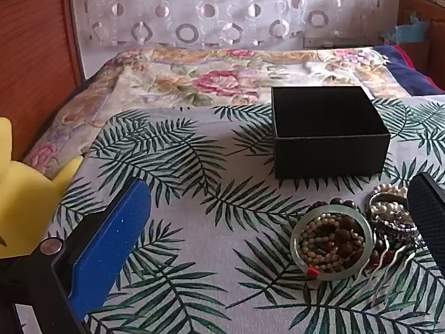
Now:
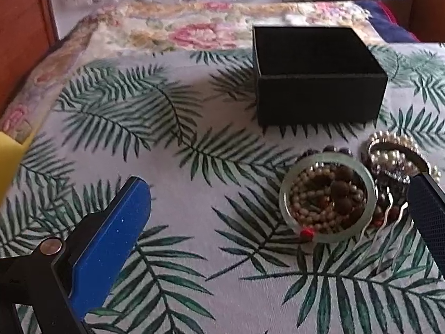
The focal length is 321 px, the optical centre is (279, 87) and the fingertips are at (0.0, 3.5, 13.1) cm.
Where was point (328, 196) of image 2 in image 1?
[332, 242]
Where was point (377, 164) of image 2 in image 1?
[376, 214]
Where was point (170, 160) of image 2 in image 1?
[197, 208]
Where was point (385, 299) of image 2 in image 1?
[377, 328]
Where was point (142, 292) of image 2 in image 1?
[171, 316]
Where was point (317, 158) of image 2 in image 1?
[324, 210]
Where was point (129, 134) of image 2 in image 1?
[160, 183]
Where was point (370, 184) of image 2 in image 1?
[369, 232]
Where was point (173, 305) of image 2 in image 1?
[197, 327]
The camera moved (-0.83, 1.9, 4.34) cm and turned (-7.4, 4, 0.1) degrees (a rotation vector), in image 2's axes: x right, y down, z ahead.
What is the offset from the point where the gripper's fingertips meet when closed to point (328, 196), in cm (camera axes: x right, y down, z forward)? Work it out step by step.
Same point in image 1: (332, 242)
Lens distortion: too large to triangulate
Estimated depth ≈ 22.8 cm
Right of the camera ≈ 3.6 cm
Down from the camera ≈ 8.1 cm
From the fingertips = (right, down, depth) − fingertips = (3.6, 8.1, 22.8) − (0.0, 3.5, 13.1) = (3.6, 4.6, 9.7) cm
If I closed now, would that point be between the fingertips? no
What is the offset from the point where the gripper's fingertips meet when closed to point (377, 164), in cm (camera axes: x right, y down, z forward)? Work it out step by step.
Same point in image 1: (376, 214)
Lens distortion: too large to triangulate
Estimated depth ≈ 24.5 cm
Right of the camera ≈ 7.9 cm
Down from the camera ≈ 6.2 cm
From the fingertips = (right, down, depth) − fingertips = (7.9, 6.2, 24.5) − (0.0, 3.5, 13.1) = (7.9, 2.7, 11.4) cm
If I closed now, would that point be between the fingertips? no
